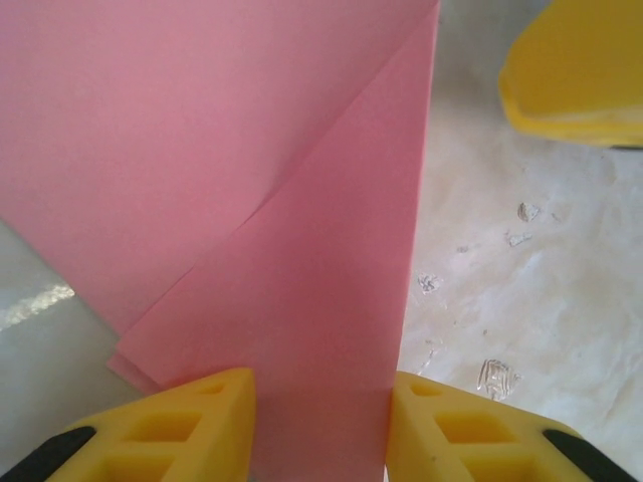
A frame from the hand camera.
how far left-right is the paper at (302, 252) relative to the hand
Give it in cm.
Answer:
Left: 0.4cm.
The paper at (302, 252): how far in front of the fingers, along the direction the hand points? Give it in cm.
Answer:
Approximately 1.6cm.
